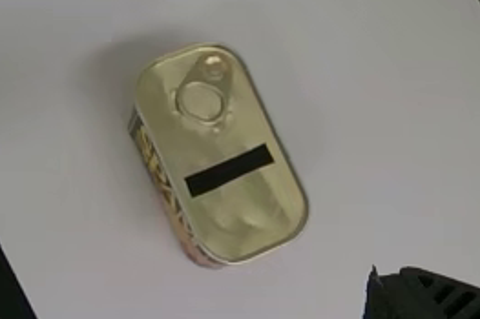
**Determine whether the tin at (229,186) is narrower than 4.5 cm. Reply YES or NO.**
NO

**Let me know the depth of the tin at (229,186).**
32.6 cm

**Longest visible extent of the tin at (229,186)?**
10.0 cm

